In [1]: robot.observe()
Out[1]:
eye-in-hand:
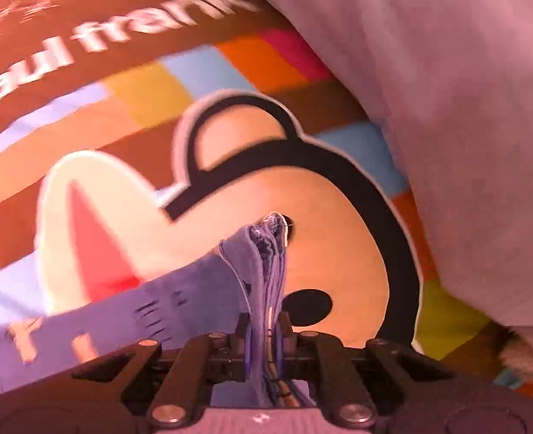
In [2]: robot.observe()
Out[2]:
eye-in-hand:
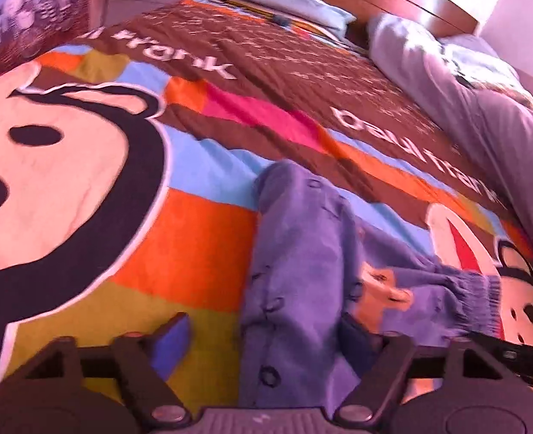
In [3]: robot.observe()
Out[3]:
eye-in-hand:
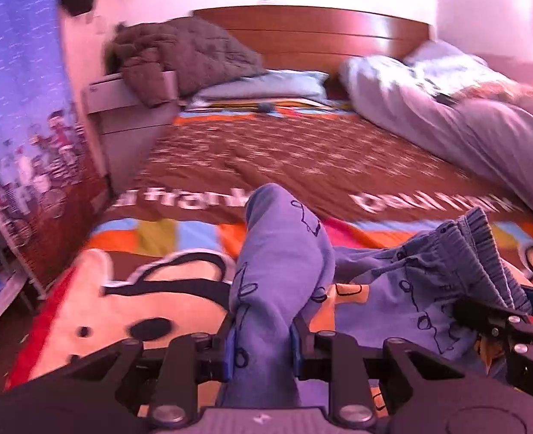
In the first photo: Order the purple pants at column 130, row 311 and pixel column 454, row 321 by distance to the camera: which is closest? purple pants at column 130, row 311
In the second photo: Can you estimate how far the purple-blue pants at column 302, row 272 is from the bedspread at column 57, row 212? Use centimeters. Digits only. 14.8
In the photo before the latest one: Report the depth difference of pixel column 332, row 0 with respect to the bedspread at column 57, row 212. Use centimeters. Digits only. 122.1
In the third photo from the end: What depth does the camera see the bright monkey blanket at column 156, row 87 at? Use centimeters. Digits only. 29.9
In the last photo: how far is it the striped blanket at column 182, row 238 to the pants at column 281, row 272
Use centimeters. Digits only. 32.2
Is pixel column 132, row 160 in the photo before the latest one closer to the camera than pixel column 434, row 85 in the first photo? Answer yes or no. No
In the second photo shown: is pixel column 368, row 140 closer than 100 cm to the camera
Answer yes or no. Yes
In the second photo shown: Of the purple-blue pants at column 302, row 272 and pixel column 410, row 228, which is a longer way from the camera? pixel column 410, row 228
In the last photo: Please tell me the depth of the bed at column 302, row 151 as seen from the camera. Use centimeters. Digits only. 82.5
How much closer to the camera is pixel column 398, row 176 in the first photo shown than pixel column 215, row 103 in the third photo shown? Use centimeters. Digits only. 105.6
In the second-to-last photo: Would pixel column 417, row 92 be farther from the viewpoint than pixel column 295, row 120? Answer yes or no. Yes
